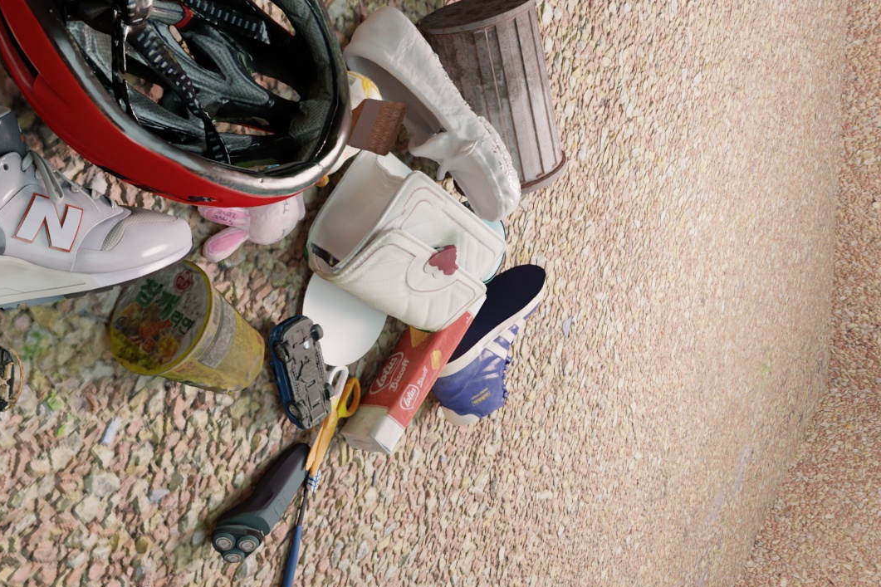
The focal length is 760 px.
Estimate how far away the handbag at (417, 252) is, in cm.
78.2
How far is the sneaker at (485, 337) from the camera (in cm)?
98.3
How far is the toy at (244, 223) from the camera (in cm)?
68.3
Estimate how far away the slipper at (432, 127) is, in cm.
77.1
